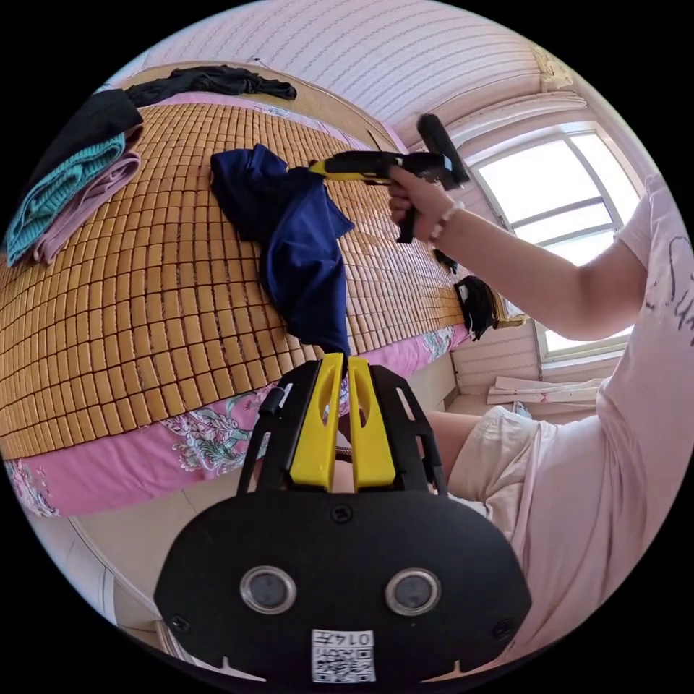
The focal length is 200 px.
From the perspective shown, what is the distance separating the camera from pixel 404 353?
0.518 metres

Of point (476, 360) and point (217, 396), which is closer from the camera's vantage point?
point (217, 396)

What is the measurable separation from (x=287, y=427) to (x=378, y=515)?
0.047 metres

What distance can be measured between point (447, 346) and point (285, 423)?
0.772 m

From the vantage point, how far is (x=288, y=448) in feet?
0.221

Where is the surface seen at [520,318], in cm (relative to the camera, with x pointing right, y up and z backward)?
(82.7, 16.7, -76.7)

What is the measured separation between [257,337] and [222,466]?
19.8 cm

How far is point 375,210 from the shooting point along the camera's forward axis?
1.798ft

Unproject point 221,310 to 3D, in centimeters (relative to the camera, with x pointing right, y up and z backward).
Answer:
(-18.2, 6.1, -25.4)

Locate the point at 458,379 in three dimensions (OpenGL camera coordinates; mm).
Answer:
(1176, -281, -1985)

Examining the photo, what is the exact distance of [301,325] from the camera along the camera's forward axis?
0.297 metres

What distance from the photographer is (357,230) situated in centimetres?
47.7

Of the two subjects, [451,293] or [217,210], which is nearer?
[217,210]

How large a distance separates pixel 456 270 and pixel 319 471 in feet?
3.526

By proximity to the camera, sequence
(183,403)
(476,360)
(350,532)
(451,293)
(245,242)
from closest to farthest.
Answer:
(350,532), (183,403), (245,242), (451,293), (476,360)

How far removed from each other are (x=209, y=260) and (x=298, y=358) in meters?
0.211

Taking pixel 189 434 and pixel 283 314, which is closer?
pixel 189 434

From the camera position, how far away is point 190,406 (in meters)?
0.209

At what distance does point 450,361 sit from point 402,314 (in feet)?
5.659

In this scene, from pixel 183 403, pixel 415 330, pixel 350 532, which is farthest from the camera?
pixel 415 330

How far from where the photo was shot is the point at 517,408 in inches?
50.24

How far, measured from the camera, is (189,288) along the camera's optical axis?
0.223m

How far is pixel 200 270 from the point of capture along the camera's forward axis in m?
0.235
